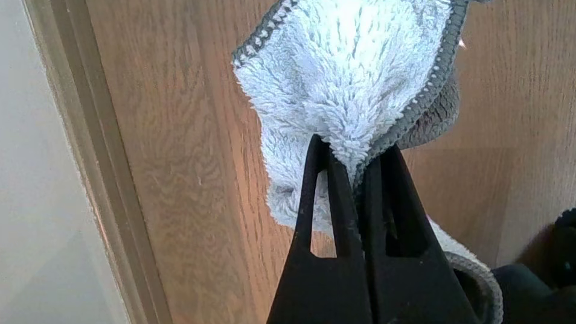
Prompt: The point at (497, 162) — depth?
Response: Its depth is about 49.5 centimeters.

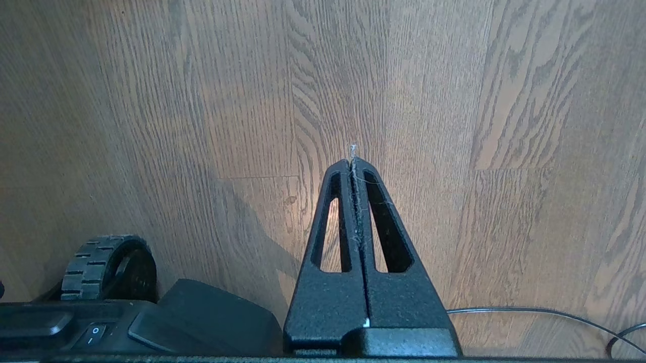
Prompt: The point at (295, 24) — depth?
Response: Its depth is about 39.9 centimeters.

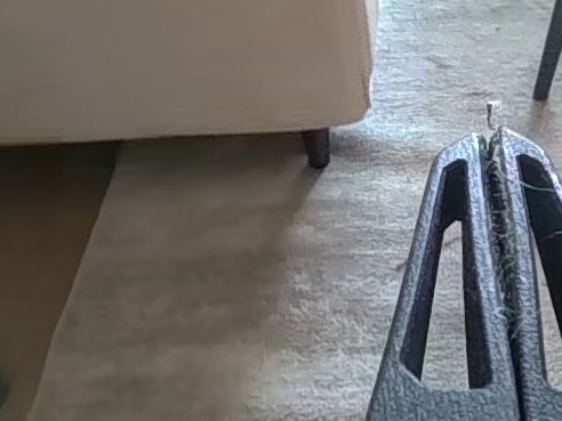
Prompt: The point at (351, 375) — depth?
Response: Its depth is about 94.8 centimeters.

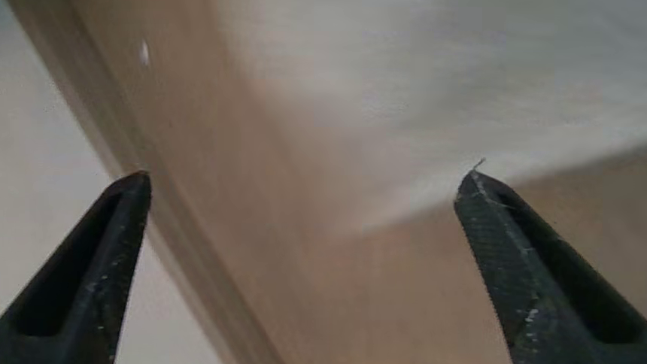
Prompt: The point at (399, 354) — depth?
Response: Its depth is about 50.3 centimeters.

